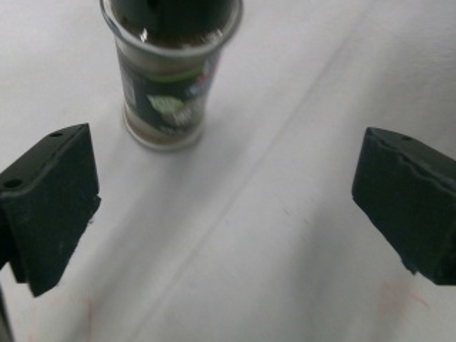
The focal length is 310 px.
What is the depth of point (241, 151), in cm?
16.3
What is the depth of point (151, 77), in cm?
10.0
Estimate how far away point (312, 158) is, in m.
0.169
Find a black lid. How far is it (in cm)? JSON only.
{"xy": [180, 17], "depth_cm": 7.9}
